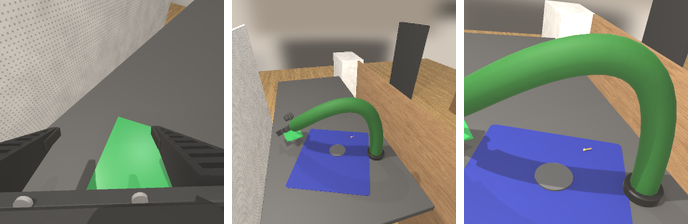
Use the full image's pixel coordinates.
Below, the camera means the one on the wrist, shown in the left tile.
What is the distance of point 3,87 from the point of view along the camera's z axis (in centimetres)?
27.5

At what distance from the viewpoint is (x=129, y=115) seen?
192mm

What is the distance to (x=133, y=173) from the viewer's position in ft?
0.473

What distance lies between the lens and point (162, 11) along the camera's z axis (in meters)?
0.720

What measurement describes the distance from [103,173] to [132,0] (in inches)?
21.88

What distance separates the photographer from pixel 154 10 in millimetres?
632

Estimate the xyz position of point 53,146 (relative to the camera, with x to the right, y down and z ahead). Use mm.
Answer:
(-69, 42, 168)

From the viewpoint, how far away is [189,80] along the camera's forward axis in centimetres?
23.5

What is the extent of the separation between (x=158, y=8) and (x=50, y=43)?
0.637 m

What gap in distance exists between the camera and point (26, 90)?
12.35 inches

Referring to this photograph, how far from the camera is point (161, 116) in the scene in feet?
0.624

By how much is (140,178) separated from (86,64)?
37.6 centimetres

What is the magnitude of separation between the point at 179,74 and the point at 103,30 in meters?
0.290

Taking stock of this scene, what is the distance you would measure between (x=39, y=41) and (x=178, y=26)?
1.181 feet

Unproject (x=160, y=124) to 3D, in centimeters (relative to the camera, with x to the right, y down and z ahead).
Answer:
(6.9, 1.8, 18.2)

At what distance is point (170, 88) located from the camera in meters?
0.223

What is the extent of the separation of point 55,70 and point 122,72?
188mm

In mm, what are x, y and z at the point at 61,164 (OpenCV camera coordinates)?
(-54, 59, 156)

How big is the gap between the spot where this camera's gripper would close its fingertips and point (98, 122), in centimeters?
7.9
